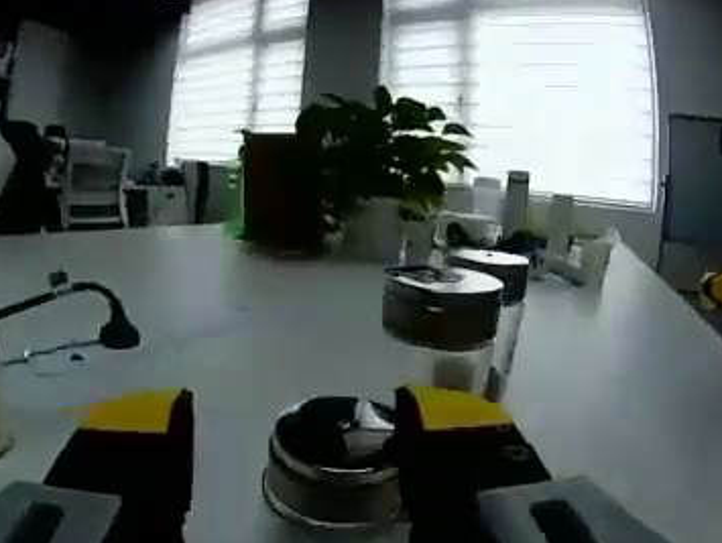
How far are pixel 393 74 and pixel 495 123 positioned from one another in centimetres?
76.3

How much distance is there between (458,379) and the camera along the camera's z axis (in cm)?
18.0

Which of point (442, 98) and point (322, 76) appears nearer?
point (442, 98)

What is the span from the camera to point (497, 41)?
2215 mm

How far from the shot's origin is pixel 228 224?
3.497 ft

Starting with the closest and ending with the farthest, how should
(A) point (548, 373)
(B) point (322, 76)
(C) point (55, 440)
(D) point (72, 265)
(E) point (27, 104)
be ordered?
(C) point (55, 440), (A) point (548, 373), (D) point (72, 265), (B) point (322, 76), (E) point (27, 104)

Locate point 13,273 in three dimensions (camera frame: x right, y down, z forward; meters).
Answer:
(-0.467, 0.023, 0.444)

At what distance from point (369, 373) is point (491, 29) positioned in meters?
2.53

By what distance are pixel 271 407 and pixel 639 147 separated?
2.41 meters

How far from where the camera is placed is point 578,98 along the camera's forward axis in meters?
2.05

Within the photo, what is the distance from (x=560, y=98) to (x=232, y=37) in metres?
2.82

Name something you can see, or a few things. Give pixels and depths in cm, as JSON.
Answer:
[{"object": "seasoning bottle", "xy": [332, 523], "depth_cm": 11.9}]

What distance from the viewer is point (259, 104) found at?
3225 millimetres

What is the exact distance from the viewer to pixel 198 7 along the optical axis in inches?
136.92

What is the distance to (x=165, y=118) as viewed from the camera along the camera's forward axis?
379.2 centimetres

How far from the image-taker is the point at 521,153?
7.488 feet

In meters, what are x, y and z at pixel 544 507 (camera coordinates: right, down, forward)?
(0.030, 0.038, 0.057)

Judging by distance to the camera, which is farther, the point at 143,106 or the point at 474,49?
the point at 143,106
